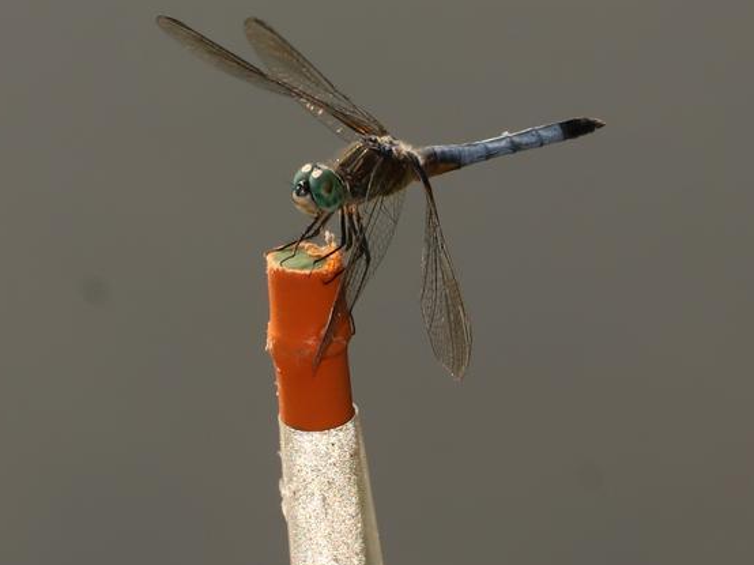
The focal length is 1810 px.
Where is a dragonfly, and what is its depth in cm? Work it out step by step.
Location: (369, 179)
Edges: (165, 15), (471, 342)
Size in the image = sqrt((471 - 165)**2 + (342 - 15)**2) = 448 px
Actual size ~ 5.0 cm
Depth = focal length * actual size / size in the image = 1810 * 5.0 / 448 = 20.2 cm
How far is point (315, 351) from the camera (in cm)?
17.6
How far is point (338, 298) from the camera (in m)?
0.177
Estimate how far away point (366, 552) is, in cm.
18.7
